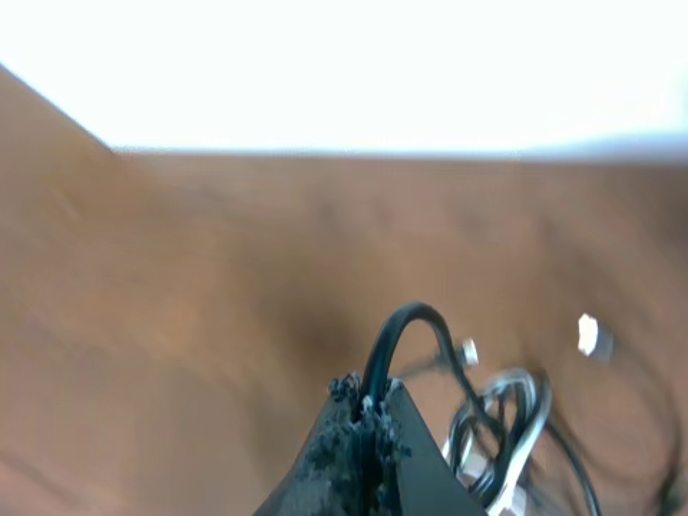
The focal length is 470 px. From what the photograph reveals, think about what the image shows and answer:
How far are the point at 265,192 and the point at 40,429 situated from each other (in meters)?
0.473

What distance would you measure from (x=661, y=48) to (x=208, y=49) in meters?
0.470

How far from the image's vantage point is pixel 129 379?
658 millimetres

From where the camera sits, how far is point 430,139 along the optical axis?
589mm

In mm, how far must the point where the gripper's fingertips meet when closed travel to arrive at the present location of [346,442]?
26

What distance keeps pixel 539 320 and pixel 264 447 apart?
33.8 centimetres

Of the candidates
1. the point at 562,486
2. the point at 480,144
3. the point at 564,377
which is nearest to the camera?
the point at 562,486

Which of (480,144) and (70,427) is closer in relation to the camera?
(480,144)

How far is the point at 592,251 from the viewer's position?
485 mm

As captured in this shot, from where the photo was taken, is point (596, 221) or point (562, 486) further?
point (596, 221)

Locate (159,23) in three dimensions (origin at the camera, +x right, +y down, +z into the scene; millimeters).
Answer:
(-214, -273, 543)

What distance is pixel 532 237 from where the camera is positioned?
1.698 ft

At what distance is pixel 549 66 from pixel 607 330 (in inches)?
10.30

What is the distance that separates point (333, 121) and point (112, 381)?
0.478 metres

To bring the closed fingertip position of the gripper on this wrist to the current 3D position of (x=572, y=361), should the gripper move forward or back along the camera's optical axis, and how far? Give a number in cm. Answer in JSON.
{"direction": "forward", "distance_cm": 35.5}

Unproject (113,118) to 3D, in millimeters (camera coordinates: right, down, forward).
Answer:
(-386, -235, 789)

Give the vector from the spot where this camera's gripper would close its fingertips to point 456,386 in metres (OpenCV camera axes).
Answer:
(0.115, 0.100, 0.388)

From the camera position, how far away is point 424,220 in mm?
580

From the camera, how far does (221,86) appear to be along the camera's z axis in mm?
615

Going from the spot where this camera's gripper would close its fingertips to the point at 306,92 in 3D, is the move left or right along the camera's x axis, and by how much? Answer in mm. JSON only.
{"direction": "left", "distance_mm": 49}

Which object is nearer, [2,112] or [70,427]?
[70,427]

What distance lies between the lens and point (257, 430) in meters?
0.550

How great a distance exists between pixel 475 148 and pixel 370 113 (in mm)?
138

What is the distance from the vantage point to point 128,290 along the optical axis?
2.404ft

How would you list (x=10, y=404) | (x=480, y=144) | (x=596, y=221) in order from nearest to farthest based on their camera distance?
(x=596, y=221)
(x=480, y=144)
(x=10, y=404)

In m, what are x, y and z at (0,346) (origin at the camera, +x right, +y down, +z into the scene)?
(-0.577, 0.148, 0.795)

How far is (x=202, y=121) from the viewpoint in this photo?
712 mm
